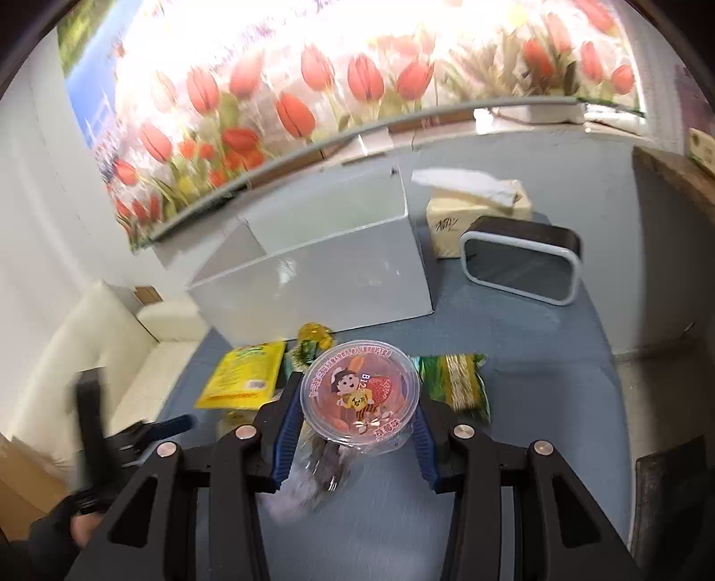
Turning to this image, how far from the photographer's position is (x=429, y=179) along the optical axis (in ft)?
0.976

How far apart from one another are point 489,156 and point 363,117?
23.4 cm

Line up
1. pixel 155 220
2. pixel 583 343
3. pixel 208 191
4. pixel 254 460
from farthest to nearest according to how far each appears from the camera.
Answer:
pixel 155 220 > pixel 208 191 > pixel 583 343 > pixel 254 460

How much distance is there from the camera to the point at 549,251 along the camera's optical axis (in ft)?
0.667

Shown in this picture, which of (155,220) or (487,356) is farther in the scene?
(155,220)

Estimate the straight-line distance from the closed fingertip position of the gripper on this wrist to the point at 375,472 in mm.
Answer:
113

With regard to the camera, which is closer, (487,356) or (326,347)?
(487,356)

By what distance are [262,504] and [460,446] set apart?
217 millimetres

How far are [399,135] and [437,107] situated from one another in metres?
0.175

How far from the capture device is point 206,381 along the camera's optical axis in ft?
1.138

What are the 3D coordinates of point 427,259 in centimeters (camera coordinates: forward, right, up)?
(36.8, 10.4, 6.9)

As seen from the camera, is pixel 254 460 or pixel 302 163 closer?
pixel 254 460

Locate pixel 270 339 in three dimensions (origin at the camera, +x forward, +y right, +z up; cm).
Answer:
(35.1, -10.8, -4.0)

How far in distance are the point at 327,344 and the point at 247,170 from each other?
43.2 centimetres

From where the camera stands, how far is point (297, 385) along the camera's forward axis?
103 mm

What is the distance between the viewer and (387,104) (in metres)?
0.376

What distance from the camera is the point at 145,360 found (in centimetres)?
104.6

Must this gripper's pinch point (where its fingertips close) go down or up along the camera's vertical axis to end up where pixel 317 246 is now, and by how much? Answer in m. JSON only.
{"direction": "up", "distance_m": 0.094}

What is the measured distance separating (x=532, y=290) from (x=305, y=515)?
30.7 centimetres

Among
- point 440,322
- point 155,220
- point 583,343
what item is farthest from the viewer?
point 155,220

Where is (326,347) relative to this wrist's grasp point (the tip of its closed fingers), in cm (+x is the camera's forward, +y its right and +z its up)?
(17.1, -2.9, -0.5)

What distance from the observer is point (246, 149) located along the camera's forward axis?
466mm

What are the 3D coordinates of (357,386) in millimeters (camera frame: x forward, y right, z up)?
(102, 2, -30)

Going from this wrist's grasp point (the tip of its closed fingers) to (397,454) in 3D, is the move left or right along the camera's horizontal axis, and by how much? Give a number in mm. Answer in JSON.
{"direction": "right", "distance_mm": 35}

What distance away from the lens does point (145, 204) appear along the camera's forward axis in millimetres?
591

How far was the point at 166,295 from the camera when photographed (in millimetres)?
1011

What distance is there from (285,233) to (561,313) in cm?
43.5
